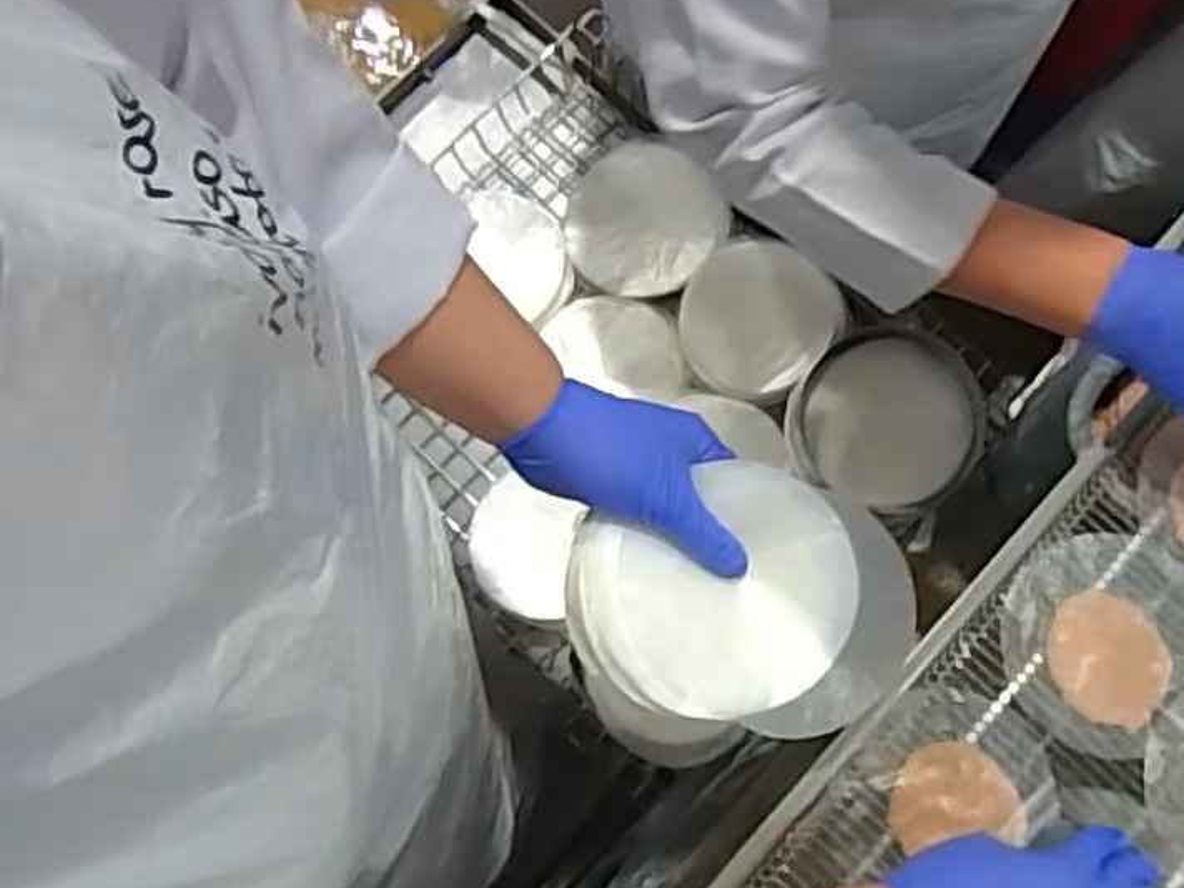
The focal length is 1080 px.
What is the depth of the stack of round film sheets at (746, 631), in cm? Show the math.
Endpoints: (564, 602), (914, 602)
Real size ~ 17.2 cm
Size in pixels = 914 - 564 = 350 px
Depth = focal length * real size / size in pixels = 1080 * 17.2 / 350 = 53.1 cm
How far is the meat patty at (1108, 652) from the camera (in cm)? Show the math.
Endpoints: (1106, 590), (1106, 727)
Real size ~ 7.7 cm
Size in pixels = 727 - 590 = 137 px
Depth = focal length * real size / size in pixels = 1080 * 7.7 / 137 = 60.7 cm
